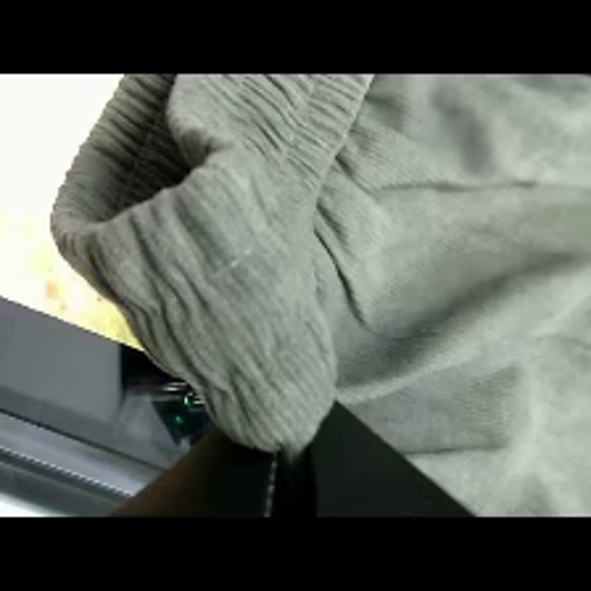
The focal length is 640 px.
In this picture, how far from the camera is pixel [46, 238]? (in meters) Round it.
0.23
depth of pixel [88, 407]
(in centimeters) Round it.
24
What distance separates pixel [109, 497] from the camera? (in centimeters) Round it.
24
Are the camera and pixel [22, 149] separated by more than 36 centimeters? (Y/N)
N
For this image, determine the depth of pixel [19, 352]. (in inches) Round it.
9
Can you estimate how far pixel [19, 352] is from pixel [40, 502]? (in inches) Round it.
2
